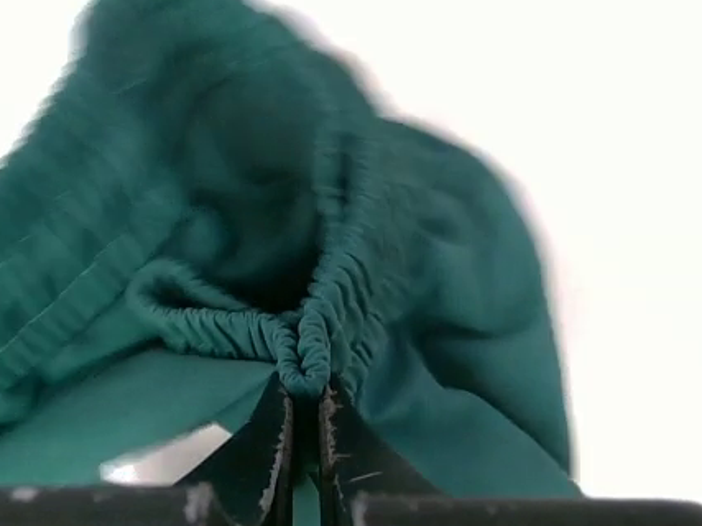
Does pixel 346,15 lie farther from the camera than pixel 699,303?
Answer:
yep
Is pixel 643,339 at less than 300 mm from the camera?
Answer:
nope
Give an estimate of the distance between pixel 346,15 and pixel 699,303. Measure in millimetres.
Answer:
about 310 mm
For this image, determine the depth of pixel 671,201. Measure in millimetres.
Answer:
about 383 mm
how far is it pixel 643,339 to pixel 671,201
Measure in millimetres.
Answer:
about 84 mm
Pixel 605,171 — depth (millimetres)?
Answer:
about 398 mm
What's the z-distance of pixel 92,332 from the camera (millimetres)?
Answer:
about 196 mm
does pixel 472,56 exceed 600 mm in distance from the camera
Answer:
nope
